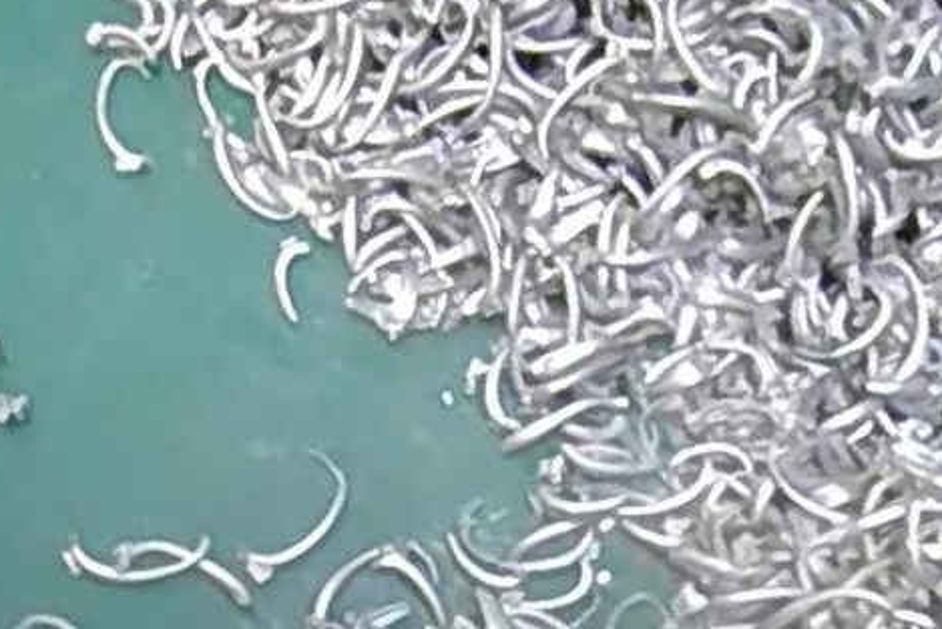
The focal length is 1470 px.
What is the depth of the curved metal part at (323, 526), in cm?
31.8
